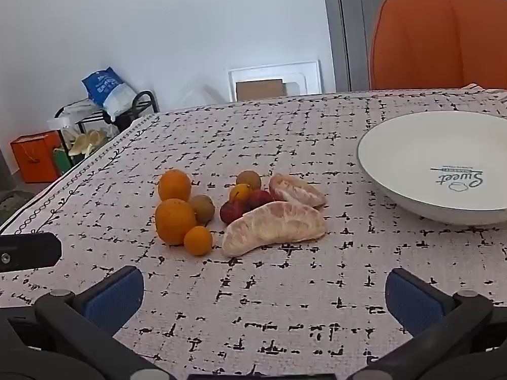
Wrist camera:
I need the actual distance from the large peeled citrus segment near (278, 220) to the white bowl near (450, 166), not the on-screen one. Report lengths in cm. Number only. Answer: 19.1
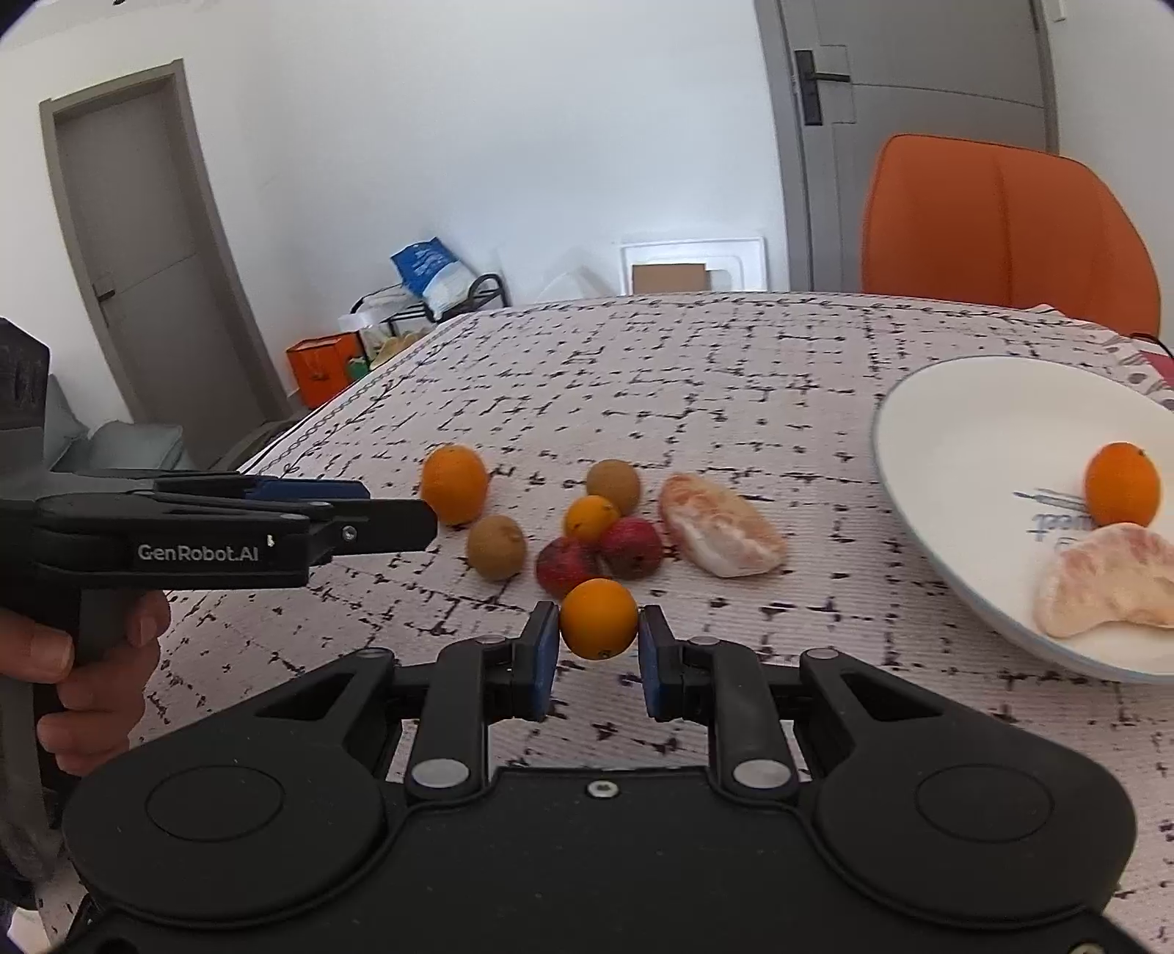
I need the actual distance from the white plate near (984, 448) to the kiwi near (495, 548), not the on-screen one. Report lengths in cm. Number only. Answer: 23.0
